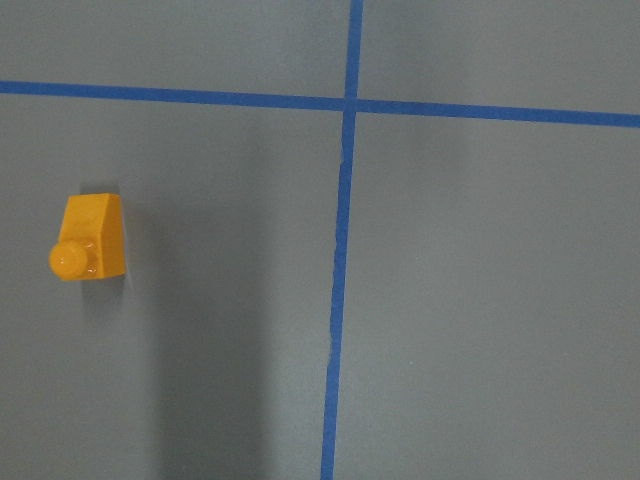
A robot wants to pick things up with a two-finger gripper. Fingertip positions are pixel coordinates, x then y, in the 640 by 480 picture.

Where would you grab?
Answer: [[45, 246], [133, 238]]

